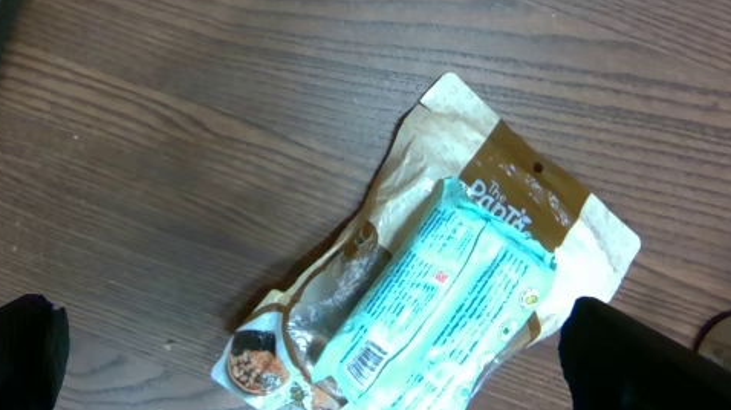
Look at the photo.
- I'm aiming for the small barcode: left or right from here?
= right
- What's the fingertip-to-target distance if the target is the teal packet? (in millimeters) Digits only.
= 181
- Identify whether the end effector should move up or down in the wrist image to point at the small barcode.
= down
